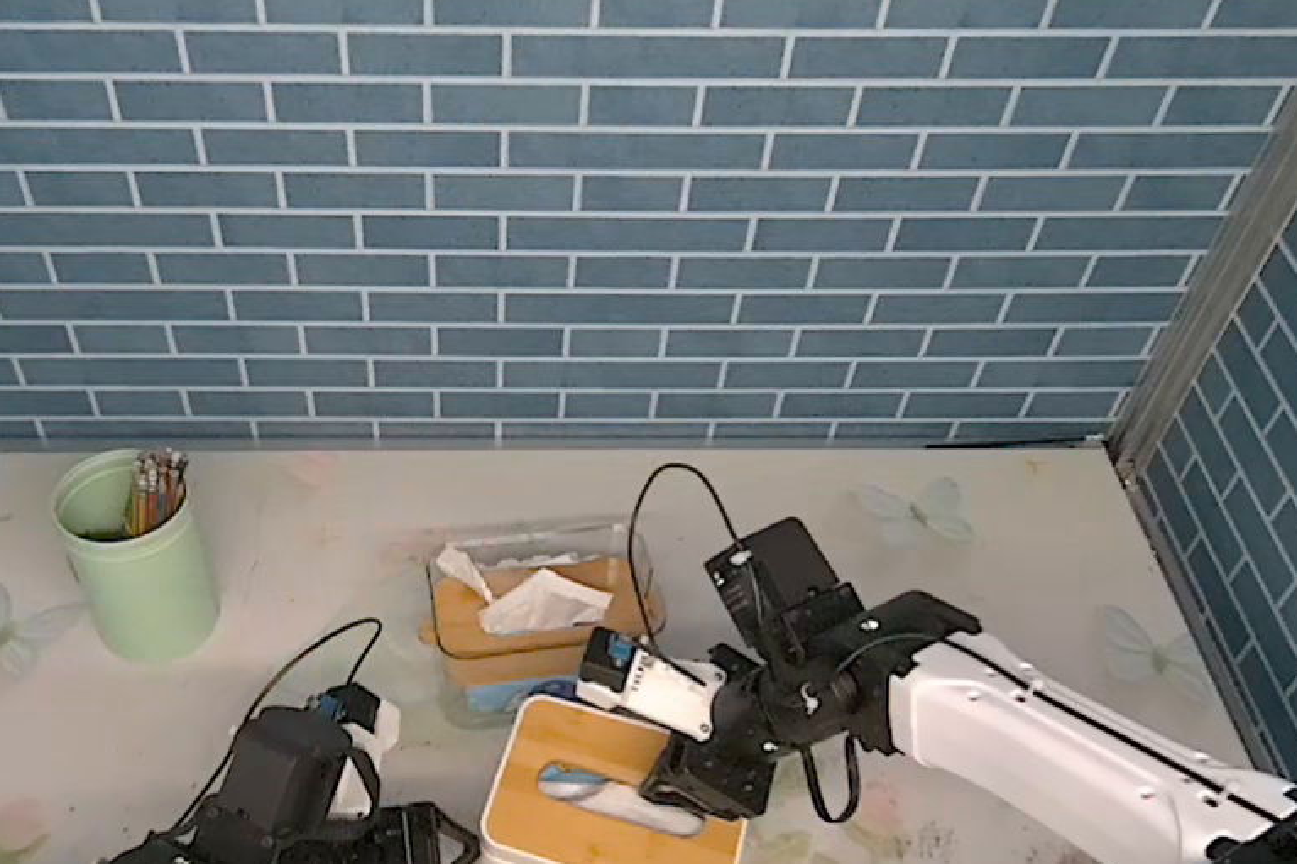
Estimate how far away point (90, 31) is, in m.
0.936
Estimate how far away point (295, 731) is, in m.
0.707
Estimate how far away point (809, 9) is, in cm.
93.0
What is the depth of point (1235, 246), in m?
1.071
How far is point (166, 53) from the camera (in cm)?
95.4
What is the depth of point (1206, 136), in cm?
101.4
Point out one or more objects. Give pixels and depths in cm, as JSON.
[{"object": "green pencil cup", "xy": [151, 592], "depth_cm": 98.3}, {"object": "bundle of coloured pencils", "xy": [158, 481], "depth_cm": 96.0}]
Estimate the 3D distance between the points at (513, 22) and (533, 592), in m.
0.430
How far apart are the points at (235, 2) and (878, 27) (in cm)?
48.1
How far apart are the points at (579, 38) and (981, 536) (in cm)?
59.0
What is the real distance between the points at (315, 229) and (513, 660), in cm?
41.3
